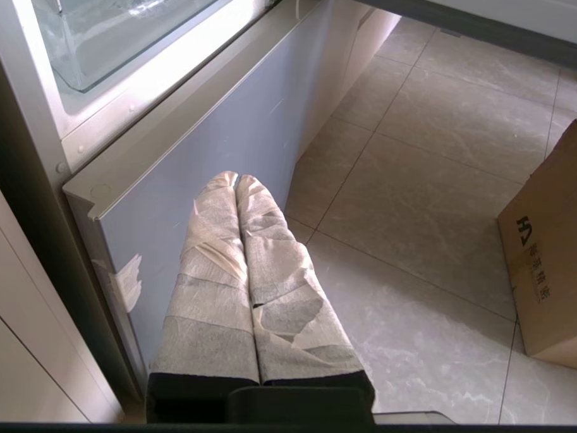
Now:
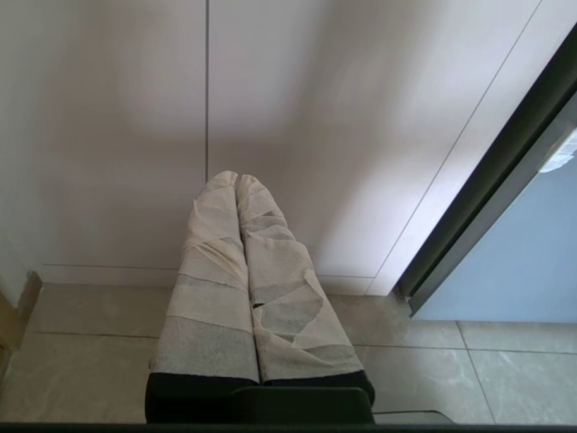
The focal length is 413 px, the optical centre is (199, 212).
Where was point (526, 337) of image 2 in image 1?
[446, 349]
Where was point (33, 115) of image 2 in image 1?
out of view
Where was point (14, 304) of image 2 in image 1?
out of view
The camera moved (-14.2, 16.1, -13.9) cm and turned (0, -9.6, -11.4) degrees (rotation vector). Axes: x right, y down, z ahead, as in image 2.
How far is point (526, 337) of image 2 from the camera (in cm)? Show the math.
In image 1: (446, 349)
Lens distortion: small
Corrected for the turn = (446, 349) rotated by (0, 9.6, 11.4) degrees = (513, 425)
Parallax in y = 425 − 337 = 88 px
Pixels from centre = 425 − 212 = 213 px
Depth = (focal length × move down − pixels from centre × move ahead) ÷ parallax = (413 × 16.1 − 213 × (-13.9)) ÷ 88 = (6649.3 − (-2960.7)) ÷ 88 = 9610 ÷ 88 = 109.2 cm
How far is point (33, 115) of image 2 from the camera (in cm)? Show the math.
In image 1: out of view, so can't triangulate
Depth ≈ 71.7 cm
